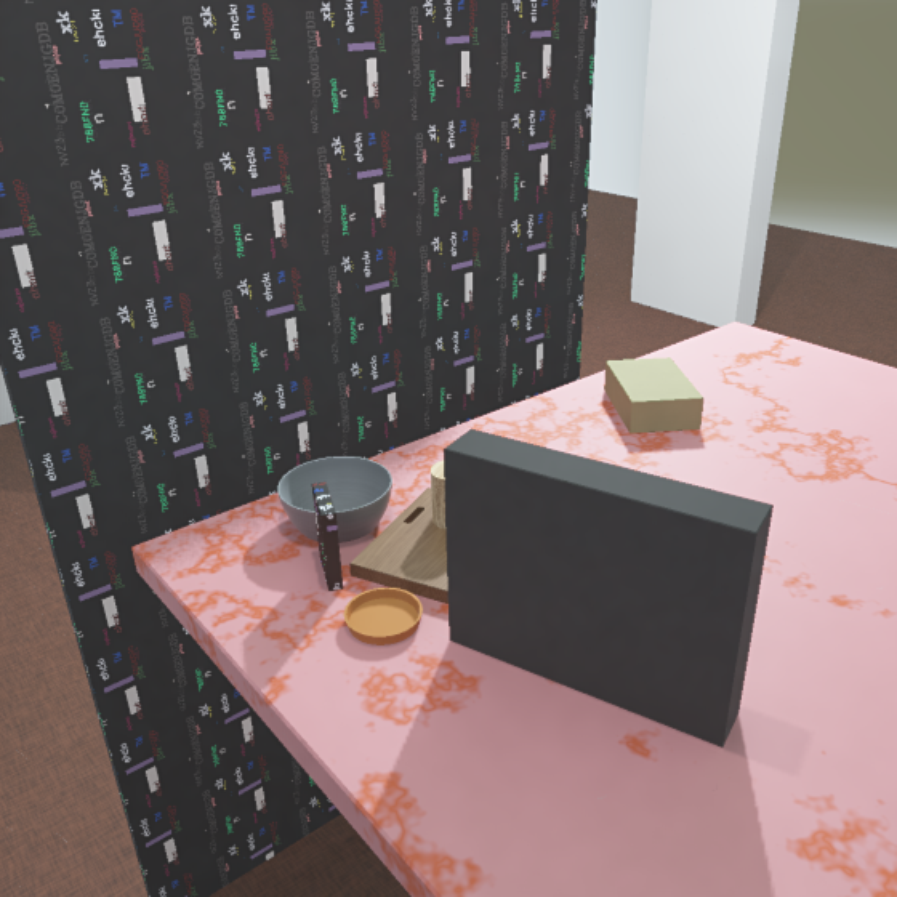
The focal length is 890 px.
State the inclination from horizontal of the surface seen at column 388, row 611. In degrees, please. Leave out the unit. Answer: 0
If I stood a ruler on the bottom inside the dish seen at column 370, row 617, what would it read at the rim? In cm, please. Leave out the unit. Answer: 0.8
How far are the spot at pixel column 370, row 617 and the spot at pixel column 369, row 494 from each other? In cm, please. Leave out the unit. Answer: 18.2
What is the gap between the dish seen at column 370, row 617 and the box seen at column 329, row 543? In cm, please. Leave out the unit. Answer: 2.6
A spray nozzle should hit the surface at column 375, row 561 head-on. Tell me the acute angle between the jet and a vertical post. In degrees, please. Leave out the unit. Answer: 2
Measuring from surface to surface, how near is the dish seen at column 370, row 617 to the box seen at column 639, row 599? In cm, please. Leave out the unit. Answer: 2.7
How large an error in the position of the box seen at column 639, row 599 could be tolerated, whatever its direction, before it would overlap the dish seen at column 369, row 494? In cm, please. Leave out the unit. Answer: 13.8
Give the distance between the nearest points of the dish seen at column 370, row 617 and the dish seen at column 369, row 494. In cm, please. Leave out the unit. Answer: 8.0
